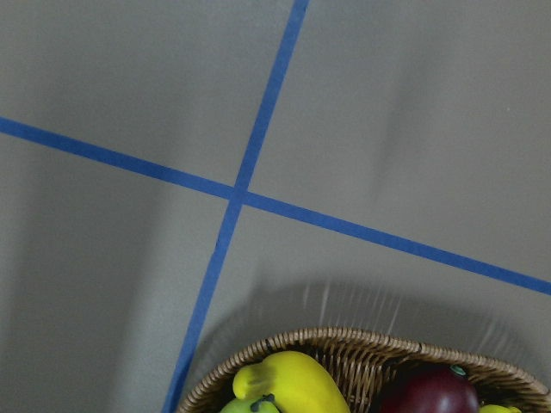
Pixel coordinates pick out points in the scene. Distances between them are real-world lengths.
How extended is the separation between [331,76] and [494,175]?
0.14m

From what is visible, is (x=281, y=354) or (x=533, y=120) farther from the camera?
(x=533, y=120)

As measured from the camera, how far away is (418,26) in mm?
269

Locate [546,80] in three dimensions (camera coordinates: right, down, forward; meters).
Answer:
(0.194, -0.090, 0.284)

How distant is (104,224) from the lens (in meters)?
0.27

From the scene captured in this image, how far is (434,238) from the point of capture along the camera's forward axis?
29.3 cm

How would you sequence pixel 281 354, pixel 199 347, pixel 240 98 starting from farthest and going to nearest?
1. pixel 199 347
2. pixel 240 98
3. pixel 281 354

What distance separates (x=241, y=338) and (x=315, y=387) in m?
0.07

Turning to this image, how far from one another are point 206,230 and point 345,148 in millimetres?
112

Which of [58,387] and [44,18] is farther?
[58,387]

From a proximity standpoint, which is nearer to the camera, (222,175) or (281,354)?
(281,354)

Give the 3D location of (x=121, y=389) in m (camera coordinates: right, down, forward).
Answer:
(-0.111, 0.132, 0.285)

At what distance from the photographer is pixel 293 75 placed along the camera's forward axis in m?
0.27

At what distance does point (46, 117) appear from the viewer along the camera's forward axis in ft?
0.83

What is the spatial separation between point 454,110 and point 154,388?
0.959 ft

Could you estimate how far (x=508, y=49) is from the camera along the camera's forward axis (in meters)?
0.28

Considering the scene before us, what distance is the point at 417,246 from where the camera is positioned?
0.29 m

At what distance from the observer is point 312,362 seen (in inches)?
9.68

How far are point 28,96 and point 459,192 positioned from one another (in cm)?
29.8

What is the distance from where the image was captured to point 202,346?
286mm

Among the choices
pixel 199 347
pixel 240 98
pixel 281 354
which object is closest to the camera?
pixel 281 354

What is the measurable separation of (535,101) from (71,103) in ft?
1.05

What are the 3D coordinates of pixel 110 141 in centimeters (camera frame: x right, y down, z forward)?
(-10.8, -4.2, 25.9)
